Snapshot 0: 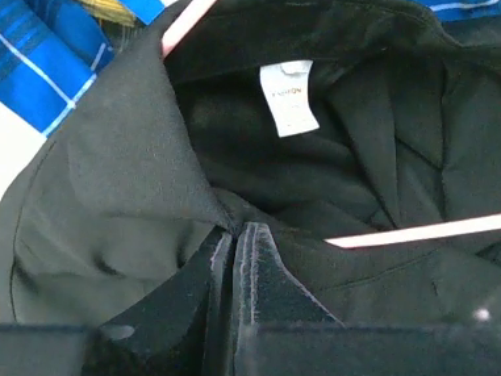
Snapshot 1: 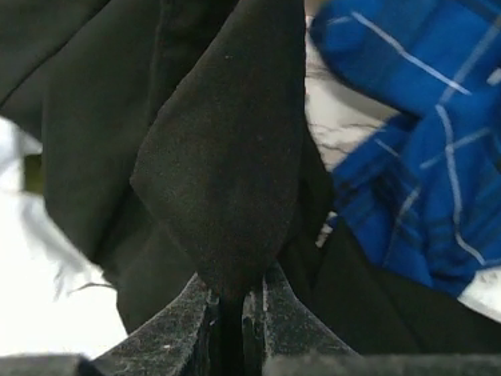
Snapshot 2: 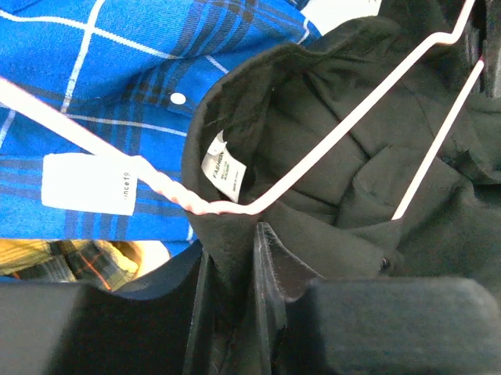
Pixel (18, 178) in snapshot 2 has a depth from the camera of 19.4 cm.
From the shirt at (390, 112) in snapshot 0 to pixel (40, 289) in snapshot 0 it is 21.4 cm.
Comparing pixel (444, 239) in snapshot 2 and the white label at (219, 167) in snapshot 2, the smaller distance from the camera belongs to the white label at (219, 167) in snapshot 2.
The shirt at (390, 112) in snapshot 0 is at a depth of 30.5 cm.
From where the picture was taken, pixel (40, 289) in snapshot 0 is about 19.1 cm away.
